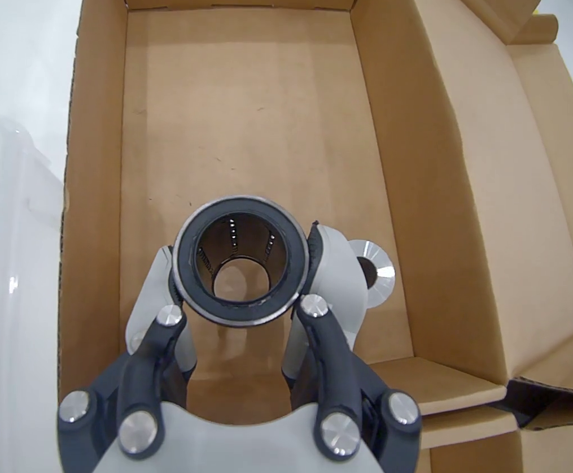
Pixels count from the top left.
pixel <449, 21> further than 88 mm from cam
Yes.
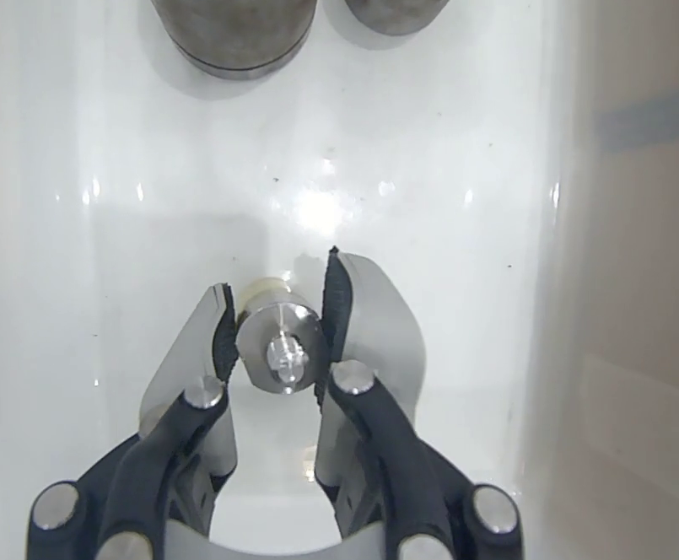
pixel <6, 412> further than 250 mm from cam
No.
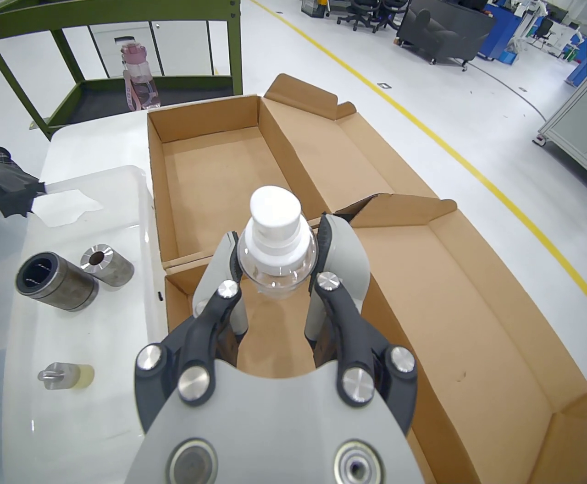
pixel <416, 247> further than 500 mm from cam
No.
